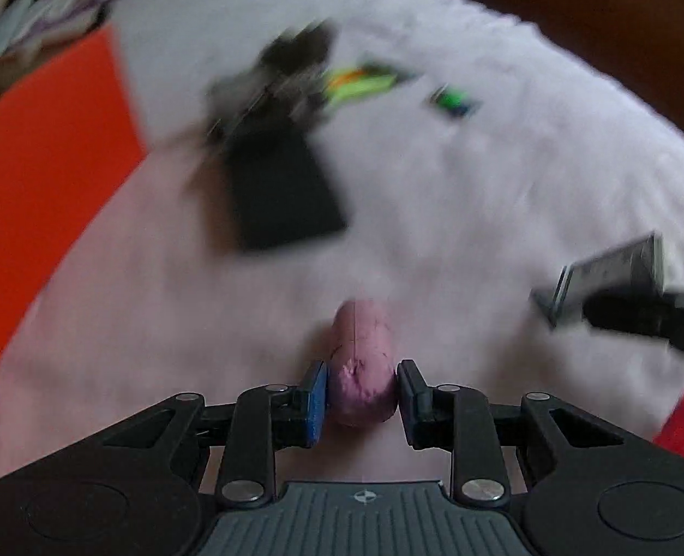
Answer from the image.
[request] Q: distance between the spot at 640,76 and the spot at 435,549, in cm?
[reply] about 139.7 cm
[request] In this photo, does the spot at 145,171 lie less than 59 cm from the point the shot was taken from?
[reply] yes
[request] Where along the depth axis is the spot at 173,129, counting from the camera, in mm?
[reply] about 328 mm
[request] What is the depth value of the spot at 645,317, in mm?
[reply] about 123 mm
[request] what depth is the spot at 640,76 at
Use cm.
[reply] about 89.2 cm
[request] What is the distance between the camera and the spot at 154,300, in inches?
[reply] about 8.3 in
